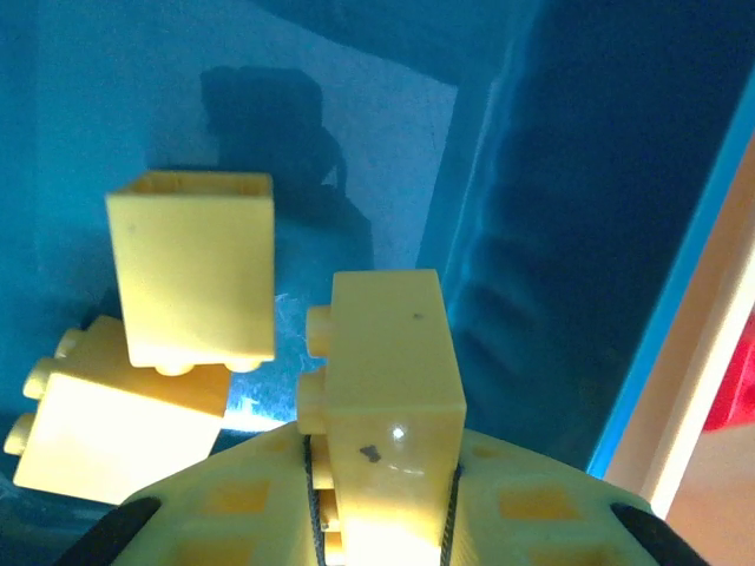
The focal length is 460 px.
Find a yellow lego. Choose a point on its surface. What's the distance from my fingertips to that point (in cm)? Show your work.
Where the fingertips would meet: at (383, 451), depth ≈ 9.3 cm
Yellow lego: at (192, 232), depth ≈ 9.3 cm
Ahead = object depth − fingertip depth = 9.3 − 9.3 = 0.0 cm
Right of the fingertips ≈ -3.9 cm
Down from the fingertips ≈ -4.4 cm
Distance = √(ahead² + right² + down²) = √(0.0² + (-3.9)² + (-4.4)²) = 5.9 cm
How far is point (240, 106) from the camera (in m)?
0.117
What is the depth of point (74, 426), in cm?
10.4
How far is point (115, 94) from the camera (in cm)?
11.0
